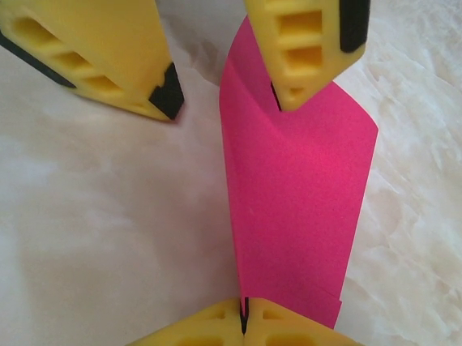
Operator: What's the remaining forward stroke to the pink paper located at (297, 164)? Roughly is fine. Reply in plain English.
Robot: In the pointing direction, the distance still to close between the jaws and the pink paper located at (297, 164) is 7cm.
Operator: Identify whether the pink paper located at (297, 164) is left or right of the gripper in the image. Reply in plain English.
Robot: For alignment with the pink paper located at (297, 164), the direction of travel is right.
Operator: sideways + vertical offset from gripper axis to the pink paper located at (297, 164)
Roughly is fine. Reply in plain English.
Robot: The sideways and vertical offset from the gripper's axis to the pink paper located at (297, 164) is 3cm right and 2cm up.
